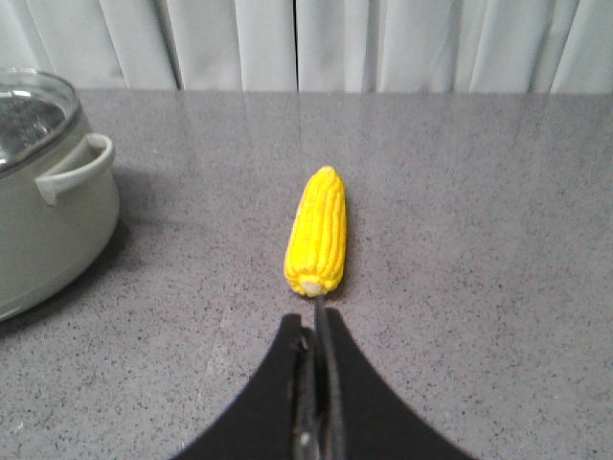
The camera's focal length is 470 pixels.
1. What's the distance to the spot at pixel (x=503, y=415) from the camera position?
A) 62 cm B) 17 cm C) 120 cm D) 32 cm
D)
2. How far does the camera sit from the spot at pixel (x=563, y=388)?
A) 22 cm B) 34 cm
B)
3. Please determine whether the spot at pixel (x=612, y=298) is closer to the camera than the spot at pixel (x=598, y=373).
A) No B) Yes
A)
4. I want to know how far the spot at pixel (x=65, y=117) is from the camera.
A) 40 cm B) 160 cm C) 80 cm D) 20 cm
A)
